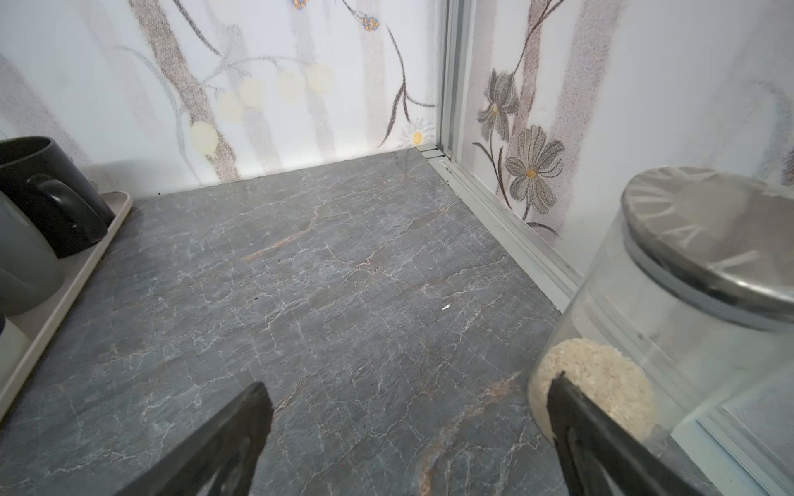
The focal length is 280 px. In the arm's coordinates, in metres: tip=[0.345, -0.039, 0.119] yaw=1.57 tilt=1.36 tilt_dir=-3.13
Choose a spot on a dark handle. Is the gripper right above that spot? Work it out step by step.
Dark handle: pixel (81, 212)
Where the gripper would land: (415, 487)
Error right in the image ≈ -0.314 m
Error up in the image ≈ 0.187 m
Image right, in the arm's axes = (cos(yaw), sin(yaw)) = (cos(1.57), sin(1.57)) = (0.001, 1.000)
Image up, in the arm's axes = (-sin(yaw), cos(yaw)) = (-1.000, 0.001)
Move = error right * image right + error up * image up = -0.314 * (0.001, 1.000) + 0.187 * (-1.000, 0.001) = (-0.187, -0.314) m
Goal = tip + move = (0.345, -0.039) + (-0.187, -0.314) = (0.158, -0.353) m
Distance to move = sqrt((-0.187)^2 + (-0.314)^2) = 0.365 m
Lined up (within 0.02 m)? 0.365 >= 0.02, so no
